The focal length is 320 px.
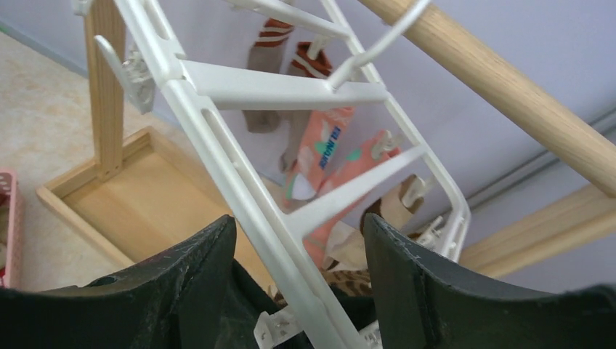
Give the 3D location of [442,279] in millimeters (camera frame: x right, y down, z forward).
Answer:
(32, 24, 74)

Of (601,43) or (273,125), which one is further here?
(273,125)

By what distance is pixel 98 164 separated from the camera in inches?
22.80

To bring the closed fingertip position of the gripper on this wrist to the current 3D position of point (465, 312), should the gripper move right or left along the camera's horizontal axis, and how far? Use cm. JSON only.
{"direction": "right", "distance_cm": 3.2}

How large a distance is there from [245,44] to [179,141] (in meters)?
0.303

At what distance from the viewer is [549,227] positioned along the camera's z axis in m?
0.264

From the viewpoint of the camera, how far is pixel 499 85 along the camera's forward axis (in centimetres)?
22.2

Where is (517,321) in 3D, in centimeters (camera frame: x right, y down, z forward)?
(3.1, 2.2, 4.7)

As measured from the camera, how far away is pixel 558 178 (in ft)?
1.610

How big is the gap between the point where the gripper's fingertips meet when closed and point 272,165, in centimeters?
61.2

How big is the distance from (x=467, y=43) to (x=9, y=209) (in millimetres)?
625

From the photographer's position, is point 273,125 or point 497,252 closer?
point 497,252

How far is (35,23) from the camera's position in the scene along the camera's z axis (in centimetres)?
70.2

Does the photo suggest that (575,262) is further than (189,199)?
No

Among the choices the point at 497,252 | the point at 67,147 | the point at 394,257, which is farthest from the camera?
the point at 67,147

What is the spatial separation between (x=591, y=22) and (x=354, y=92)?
0.353m

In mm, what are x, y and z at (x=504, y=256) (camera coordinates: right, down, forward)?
(182, 74, 288)

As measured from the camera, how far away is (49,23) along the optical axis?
69.0 centimetres

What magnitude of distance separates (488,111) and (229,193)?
0.510 metres

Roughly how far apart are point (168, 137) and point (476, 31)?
0.652 metres

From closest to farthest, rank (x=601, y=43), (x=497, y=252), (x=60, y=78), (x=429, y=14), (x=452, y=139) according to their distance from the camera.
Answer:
(x=429, y=14) < (x=497, y=252) < (x=601, y=43) < (x=452, y=139) < (x=60, y=78)

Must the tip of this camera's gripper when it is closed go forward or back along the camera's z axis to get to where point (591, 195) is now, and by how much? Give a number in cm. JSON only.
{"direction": "forward", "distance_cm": 9.9}

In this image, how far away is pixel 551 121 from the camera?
0.714 ft

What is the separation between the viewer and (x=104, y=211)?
0.591 m

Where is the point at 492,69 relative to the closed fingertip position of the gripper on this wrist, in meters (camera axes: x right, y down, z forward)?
(0.136, -0.097, 0.074)

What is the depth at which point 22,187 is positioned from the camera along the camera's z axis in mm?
560

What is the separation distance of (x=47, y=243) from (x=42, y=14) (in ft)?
1.663
